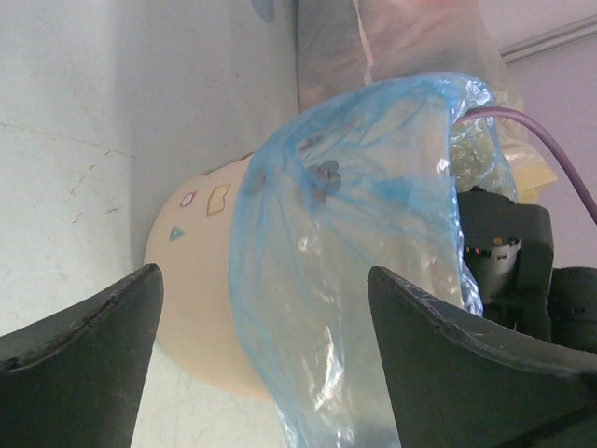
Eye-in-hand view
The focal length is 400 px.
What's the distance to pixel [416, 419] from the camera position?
10.3 cm.
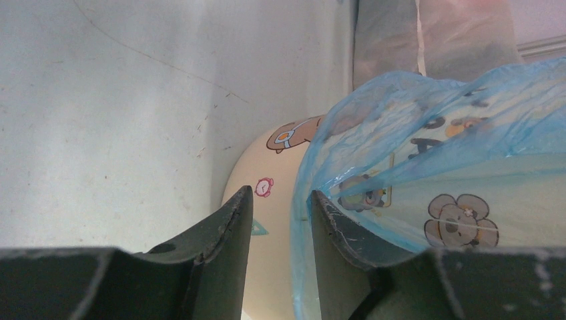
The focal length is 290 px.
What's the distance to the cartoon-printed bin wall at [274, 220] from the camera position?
19.3 cm.
